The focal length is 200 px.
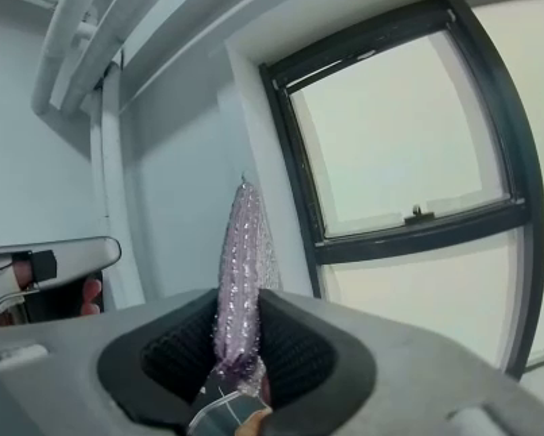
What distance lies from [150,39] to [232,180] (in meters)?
0.81

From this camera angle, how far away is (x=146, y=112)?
0.86 m

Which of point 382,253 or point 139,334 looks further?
point 382,253

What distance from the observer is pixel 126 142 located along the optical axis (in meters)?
0.97

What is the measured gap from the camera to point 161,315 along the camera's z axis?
0.237 feet

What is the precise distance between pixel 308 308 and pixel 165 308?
6.2cm

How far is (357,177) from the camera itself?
82.5 cm

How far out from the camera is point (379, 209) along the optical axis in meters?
0.81

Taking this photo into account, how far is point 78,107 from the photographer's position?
78.5 centimetres

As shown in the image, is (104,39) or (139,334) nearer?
(139,334)

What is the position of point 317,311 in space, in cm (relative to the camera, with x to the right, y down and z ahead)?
(2.0, 4.0, 8.5)

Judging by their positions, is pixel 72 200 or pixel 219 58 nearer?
pixel 219 58

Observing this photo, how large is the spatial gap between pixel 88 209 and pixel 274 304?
4.536ft

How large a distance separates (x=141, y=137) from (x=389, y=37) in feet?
4.18

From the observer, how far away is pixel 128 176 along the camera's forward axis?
3.277 feet

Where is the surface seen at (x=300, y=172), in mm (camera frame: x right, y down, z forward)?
(122, -190, 841)

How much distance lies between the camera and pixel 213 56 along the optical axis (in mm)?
610
